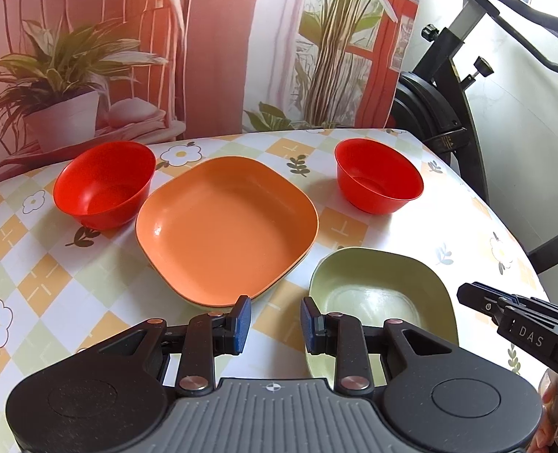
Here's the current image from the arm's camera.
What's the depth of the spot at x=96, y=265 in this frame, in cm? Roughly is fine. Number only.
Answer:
23
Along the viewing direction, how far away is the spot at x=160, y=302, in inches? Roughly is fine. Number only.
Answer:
9
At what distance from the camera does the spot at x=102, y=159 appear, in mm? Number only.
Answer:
270
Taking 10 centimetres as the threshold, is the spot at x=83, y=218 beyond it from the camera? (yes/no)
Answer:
yes
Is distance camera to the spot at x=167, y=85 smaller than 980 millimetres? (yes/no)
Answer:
yes
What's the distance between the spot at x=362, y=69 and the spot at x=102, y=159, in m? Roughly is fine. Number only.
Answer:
0.55
